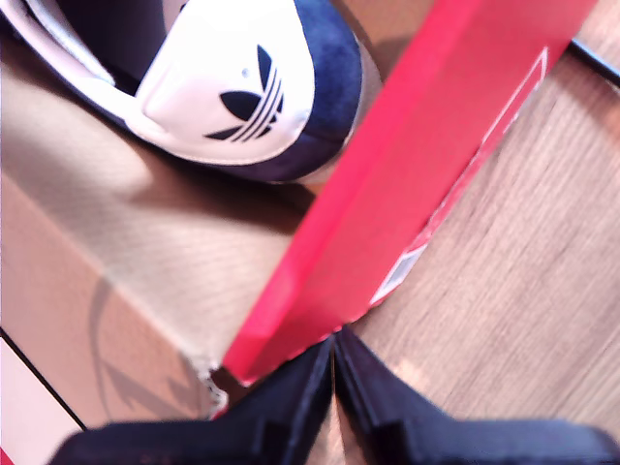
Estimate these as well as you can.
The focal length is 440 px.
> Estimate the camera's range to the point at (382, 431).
Around 68 mm
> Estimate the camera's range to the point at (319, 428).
Around 102 mm
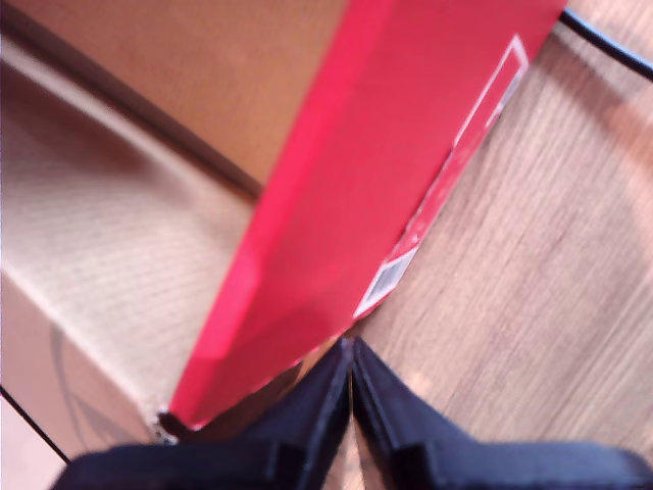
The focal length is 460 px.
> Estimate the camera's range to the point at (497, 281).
Around 172 mm
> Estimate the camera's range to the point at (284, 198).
Around 66 mm
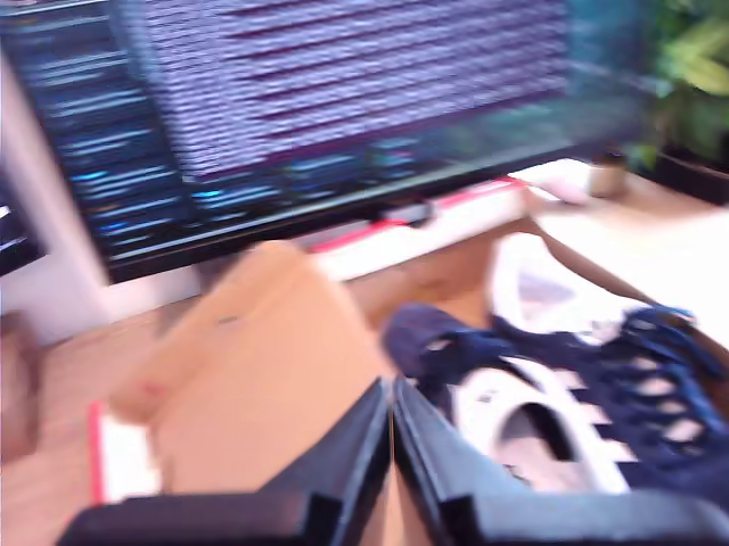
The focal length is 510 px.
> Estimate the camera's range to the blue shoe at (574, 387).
Around 348 mm
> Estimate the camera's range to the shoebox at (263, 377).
Around 387 mm
